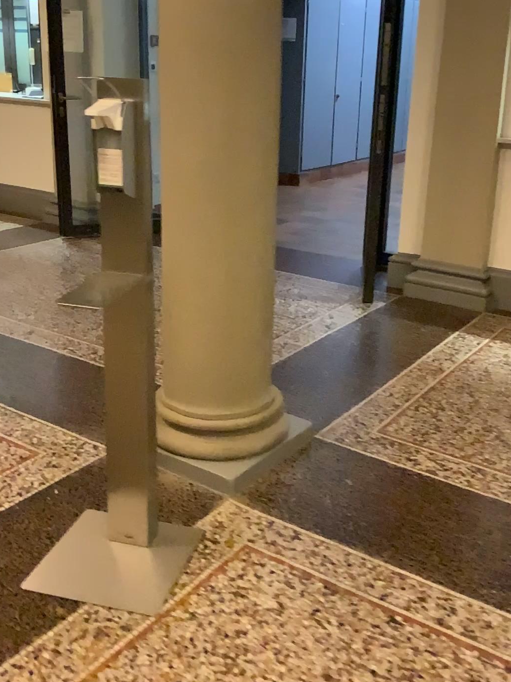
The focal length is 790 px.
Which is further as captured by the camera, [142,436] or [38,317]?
[38,317]

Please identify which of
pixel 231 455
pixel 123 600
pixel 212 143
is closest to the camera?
pixel 123 600

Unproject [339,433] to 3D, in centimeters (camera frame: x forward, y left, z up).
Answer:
(310, -32, -35)

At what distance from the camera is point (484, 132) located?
4.39 metres

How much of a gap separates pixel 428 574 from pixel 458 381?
57.0 inches

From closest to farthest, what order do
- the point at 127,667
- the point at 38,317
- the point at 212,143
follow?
the point at 127,667 < the point at 212,143 < the point at 38,317

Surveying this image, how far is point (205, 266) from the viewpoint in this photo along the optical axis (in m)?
2.60

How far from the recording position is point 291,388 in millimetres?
3502

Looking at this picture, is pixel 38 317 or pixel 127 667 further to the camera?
pixel 38 317

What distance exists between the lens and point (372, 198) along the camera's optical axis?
4.80 metres

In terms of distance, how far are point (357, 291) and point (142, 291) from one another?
9.16ft

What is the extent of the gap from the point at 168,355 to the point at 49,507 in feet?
2.03

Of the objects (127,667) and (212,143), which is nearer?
(127,667)

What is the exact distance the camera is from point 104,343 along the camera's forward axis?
2.22 m

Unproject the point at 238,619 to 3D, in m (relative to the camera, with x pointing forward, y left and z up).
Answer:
(2.13, 0.04, -0.72)

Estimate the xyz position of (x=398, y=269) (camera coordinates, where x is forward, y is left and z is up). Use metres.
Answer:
(4.89, -0.89, 0.44)

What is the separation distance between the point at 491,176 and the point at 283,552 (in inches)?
113

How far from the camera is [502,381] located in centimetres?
362

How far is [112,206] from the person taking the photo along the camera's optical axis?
6.68 feet

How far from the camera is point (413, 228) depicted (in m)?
4.75

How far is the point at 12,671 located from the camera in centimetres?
194

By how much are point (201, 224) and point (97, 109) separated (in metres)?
0.69

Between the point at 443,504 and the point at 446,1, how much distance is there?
2.92 m
